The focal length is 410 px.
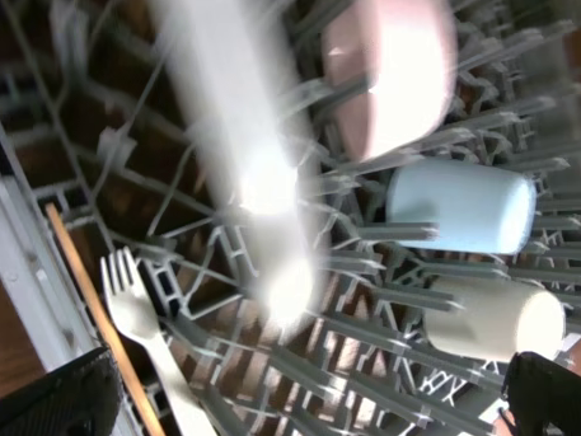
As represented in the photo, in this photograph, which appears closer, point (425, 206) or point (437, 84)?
point (437, 84)

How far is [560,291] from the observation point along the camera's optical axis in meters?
0.417

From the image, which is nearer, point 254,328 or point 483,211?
point 483,211

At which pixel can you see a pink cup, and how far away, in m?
(392,62), 0.209 m

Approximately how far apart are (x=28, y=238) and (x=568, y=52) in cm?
43.7

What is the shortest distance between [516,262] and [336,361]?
0.228m

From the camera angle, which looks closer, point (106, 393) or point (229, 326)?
point (106, 393)

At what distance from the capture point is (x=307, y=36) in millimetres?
299

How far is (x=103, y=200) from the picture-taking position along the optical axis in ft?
0.827

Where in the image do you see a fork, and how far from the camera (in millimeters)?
(146, 329), 245 millimeters

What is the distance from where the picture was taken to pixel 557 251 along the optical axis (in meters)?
0.408

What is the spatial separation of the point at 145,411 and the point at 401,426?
220 mm

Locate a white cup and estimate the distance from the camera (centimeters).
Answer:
(490, 319), 29.7 centimeters

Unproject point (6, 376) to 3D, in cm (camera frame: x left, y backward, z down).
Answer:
(16.0, -24.0, 9.0)

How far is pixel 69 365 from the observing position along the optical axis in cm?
8.2

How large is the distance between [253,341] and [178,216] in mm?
105

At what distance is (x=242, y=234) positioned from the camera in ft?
0.929

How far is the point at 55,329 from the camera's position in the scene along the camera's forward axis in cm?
16.5

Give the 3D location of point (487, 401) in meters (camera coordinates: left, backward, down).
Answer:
(-0.190, -0.383, 0.176)

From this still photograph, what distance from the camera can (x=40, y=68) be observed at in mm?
238

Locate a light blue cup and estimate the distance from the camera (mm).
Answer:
[459,210], 278 mm
